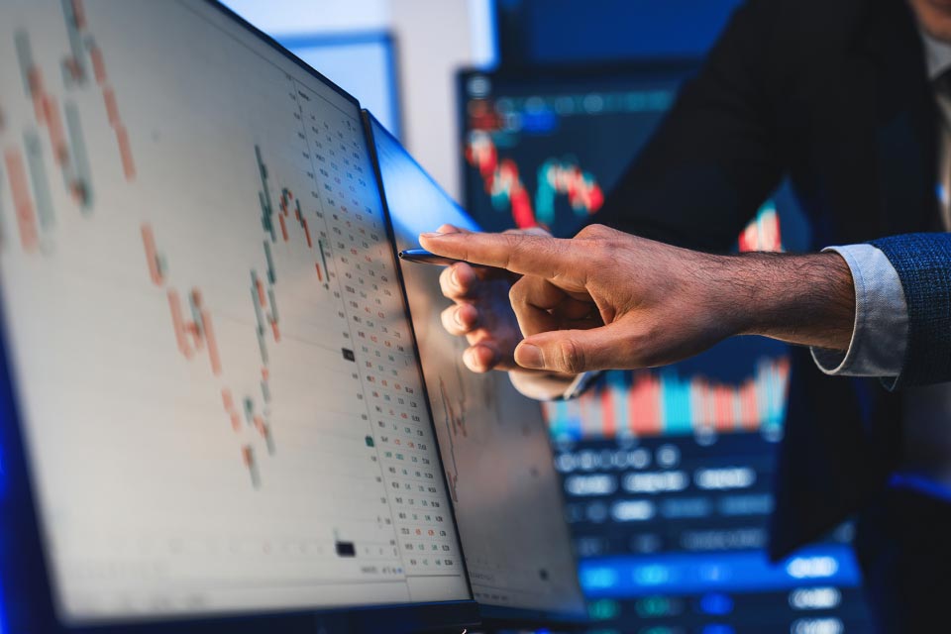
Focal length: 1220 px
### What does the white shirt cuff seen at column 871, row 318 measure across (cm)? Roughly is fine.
7cm

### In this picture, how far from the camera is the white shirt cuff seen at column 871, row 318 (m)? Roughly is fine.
0.66m

